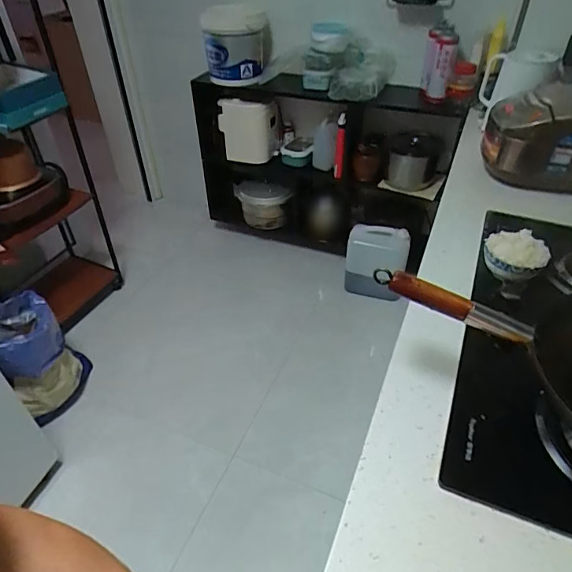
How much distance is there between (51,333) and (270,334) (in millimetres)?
874

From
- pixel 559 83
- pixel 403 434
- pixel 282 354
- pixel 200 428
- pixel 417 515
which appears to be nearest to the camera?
pixel 417 515

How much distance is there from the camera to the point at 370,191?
2.087 m

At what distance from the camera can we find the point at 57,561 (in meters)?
0.346

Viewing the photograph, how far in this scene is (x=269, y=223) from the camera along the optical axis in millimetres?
2271

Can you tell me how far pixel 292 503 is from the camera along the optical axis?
1.336 metres

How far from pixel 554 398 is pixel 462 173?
0.894 metres

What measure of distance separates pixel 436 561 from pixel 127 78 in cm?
203.9

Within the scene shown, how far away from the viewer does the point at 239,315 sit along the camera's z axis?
2015 mm

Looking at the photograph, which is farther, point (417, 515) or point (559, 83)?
point (559, 83)

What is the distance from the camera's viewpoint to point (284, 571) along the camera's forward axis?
1.200 m

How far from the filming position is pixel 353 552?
0.536 metres

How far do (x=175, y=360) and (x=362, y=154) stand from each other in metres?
1.218

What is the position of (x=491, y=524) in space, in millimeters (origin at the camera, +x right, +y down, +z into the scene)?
(257, 299, 558)

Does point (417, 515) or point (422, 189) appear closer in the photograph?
point (417, 515)

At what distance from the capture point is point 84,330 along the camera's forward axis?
1882 millimetres

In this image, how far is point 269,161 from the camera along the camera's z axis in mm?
2247

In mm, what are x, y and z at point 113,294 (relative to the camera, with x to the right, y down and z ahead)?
(-779, 37, 2004)

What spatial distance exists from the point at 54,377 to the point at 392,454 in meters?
1.204

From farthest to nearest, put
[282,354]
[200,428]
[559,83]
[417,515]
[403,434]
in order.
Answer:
[282,354] > [200,428] > [559,83] > [403,434] > [417,515]

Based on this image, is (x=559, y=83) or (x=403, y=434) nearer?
(x=403, y=434)

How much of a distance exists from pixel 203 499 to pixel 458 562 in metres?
1.110

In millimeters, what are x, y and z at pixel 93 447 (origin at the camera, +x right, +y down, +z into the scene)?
(-674, 566, 1556)
